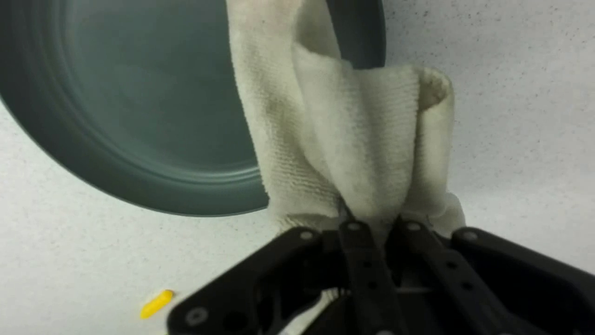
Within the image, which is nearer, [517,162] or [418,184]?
[418,184]

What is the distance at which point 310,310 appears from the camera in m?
0.12

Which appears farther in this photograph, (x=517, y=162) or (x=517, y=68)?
(x=517, y=162)

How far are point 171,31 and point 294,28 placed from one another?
128 millimetres

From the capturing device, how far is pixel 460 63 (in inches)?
10.68

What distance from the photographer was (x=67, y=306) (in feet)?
1.38

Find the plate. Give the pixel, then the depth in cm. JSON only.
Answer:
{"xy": [140, 102], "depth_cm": 26.2}

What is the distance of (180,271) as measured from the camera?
0.40 metres

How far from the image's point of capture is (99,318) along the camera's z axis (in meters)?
0.44

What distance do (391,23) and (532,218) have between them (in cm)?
30.6

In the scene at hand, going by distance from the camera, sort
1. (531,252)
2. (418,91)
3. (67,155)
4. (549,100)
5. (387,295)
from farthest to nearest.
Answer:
(549,100), (67,155), (418,91), (531,252), (387,295)

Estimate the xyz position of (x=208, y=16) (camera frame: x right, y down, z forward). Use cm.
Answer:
(-6.0, -10.3, 22.9)

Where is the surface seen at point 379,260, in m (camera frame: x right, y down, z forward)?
(0.024, 0.027, 0.100)

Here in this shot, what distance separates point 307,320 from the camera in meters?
0.12

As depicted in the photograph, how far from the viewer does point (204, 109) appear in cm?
27.0

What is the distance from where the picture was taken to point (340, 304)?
0.300 feet

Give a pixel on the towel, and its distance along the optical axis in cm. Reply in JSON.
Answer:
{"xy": [297, 139], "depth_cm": 15.6}

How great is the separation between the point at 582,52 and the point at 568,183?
0.16 m
